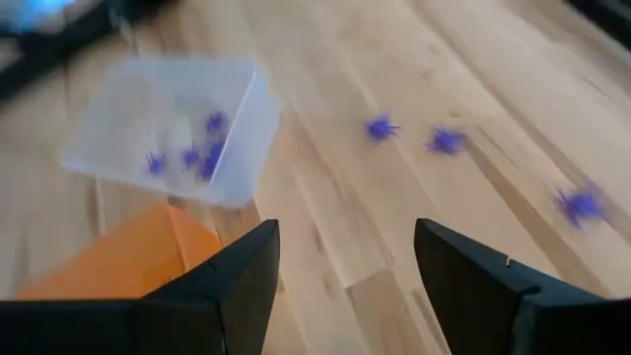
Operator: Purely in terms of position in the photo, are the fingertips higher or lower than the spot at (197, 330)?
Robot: Higher
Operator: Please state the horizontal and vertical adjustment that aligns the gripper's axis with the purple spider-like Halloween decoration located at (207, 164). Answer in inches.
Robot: 5.0 inches to the left / 1.8 inches down
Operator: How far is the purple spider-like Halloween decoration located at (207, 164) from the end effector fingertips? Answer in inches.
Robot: About 9.8 inches
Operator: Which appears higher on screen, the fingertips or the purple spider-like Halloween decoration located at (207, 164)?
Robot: The purple spider-like Halloween decoration located at (207, 164)
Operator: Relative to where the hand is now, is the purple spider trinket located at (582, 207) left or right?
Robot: Right
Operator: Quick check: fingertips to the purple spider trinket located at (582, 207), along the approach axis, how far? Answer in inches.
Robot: About 3.9 inches
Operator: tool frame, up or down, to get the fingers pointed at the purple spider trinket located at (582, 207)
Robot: Down
